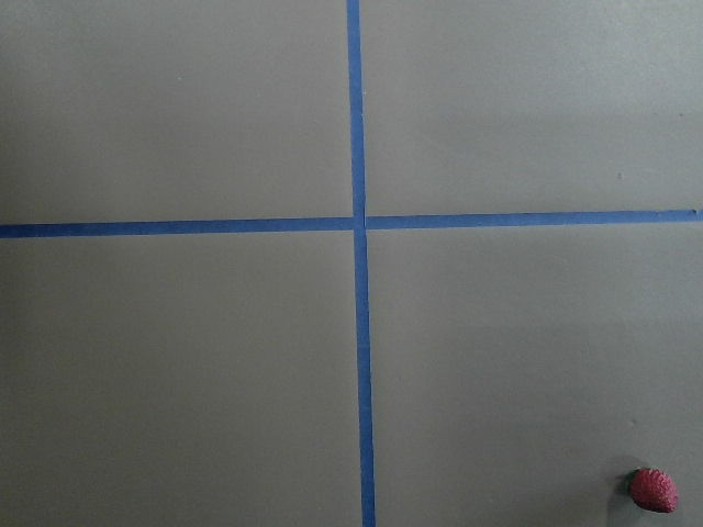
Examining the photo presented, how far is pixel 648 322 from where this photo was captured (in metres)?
0.39

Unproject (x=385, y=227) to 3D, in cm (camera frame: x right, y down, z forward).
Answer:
(2.5, -2.9, 38.7)

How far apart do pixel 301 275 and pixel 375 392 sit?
104mm

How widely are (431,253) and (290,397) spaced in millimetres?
151

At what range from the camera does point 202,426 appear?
376 mm

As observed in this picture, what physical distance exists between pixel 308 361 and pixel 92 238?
18.3 centimetres

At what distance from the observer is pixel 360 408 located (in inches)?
15.02

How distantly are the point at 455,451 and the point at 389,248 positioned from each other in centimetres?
16.1

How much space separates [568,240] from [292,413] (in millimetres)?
247

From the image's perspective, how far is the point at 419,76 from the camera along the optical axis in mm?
392

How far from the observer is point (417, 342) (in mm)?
385

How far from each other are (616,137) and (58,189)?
0.43m

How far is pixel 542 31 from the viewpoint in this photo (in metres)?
0.40

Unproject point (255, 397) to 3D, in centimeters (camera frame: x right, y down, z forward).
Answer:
(-7.2, 9.8, 37.8)

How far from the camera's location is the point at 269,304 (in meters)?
0.38

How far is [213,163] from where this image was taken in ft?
1.26

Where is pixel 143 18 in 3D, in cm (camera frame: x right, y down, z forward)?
(-15.8, -18.8, 38.5)

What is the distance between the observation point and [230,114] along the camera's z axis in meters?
0.39
